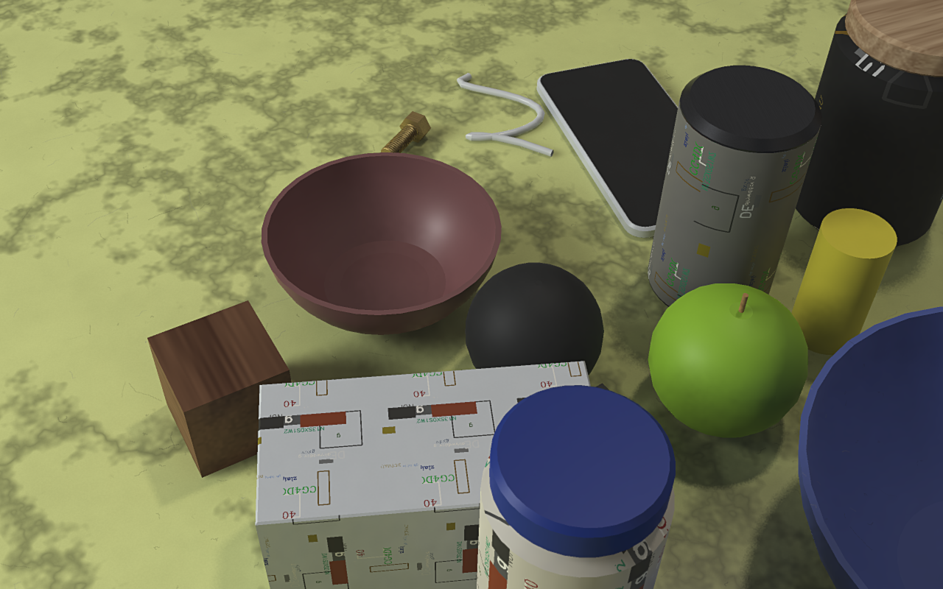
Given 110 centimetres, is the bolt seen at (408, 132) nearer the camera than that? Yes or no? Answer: Yes
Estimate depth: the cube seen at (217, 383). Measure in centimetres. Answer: 47.8 centimetres
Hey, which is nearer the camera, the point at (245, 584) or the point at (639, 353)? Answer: The point at (245, 584)
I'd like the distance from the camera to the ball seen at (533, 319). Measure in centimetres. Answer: 49.1 centimetres
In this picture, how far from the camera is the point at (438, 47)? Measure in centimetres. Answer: 75.1 centimetres
